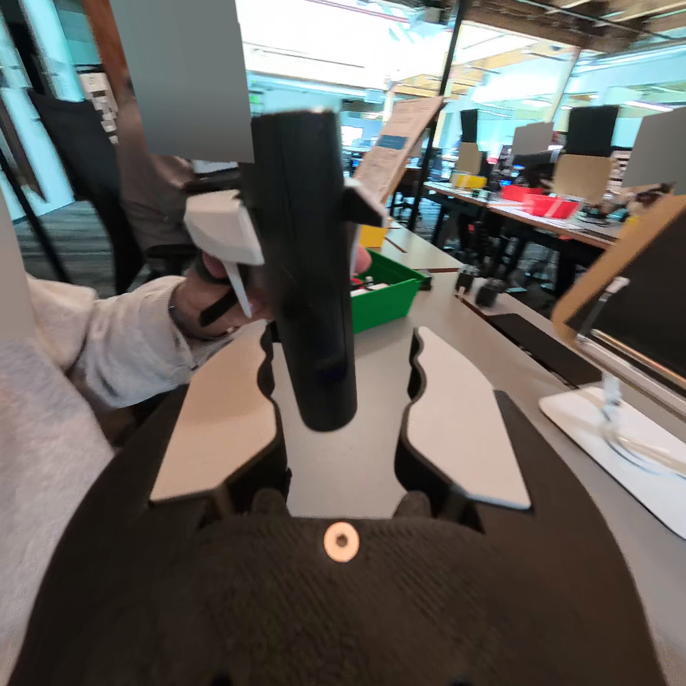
1. Tell me the distance from the camera to the green bin at [385, 300]. (Unit: millimeters) Number only.
596
2. Point [417, 424] — depth? (Unit: millimeters) Number only.
79
3. how far between the yellow bin at [371, 235] and point [682, 24]
(Unit: millimeters) Number only.
8178
